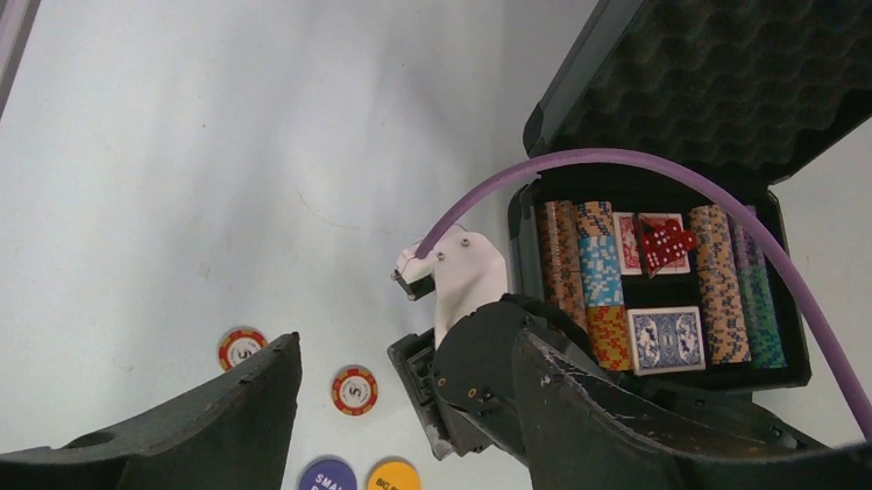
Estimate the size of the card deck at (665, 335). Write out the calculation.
Actual size ≈ 6.3 cm
Edge pixels: (663, 309), (669, 371)
Size in pixels = √((669 - 663)² + (371 - 309)²) = 62 px
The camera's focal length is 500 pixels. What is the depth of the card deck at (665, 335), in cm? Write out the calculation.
Distance from the camera = focal length · actual size / size in pixels = 500 · 6.3 / 62 = 50.8 cm
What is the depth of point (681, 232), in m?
0.531
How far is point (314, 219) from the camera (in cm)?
44.6
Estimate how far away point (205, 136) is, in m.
0.430
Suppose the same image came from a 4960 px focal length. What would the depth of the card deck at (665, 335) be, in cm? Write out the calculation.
Distance from the camera = focal length · actual size / size in pixels = 4960 · 6.3 / 62 = 504.0 cm
